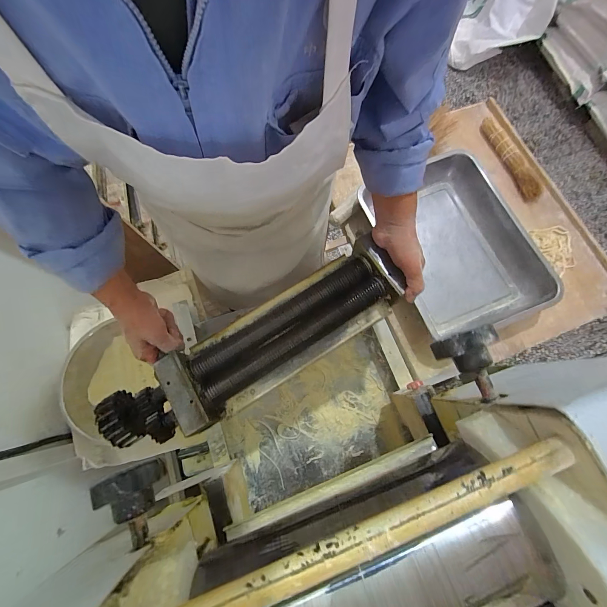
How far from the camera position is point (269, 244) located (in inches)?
23.23

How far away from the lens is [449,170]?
694 mm

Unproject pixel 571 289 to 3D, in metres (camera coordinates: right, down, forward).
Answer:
(0.594, -0.030, 0.639)

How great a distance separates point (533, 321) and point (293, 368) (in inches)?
21.36

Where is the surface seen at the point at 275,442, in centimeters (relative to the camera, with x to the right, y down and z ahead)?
(-6.0, 29.7, 61.5)

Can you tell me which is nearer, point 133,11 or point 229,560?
point 133,11

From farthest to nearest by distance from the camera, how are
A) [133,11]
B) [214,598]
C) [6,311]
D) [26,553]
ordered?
1. [6,311]
2. [26,553]
3. [214,598]
4. [133,11]

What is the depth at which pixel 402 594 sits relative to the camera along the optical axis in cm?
20.0

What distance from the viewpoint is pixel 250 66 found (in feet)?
0.560

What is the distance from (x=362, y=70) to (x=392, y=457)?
0.400 metres

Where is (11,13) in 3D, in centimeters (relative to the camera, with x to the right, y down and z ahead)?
(-13.7, -13.6, 13.5)

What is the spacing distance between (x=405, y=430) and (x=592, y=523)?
0.459m

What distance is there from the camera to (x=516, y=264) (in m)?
0.621

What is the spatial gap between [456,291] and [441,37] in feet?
1.663

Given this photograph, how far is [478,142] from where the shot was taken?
752mm

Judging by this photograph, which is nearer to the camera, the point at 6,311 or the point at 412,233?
the point at 412,233

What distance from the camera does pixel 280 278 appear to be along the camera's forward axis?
2.162ft

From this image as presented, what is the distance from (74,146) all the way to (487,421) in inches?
16.48

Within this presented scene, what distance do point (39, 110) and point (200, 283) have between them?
22.67 inches

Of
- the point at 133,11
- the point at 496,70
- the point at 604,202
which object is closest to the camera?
the point at 133,11

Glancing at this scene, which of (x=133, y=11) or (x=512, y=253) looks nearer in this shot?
(x=133, y=11)

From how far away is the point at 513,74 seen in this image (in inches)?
62.84

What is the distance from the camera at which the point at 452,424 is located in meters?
0.354
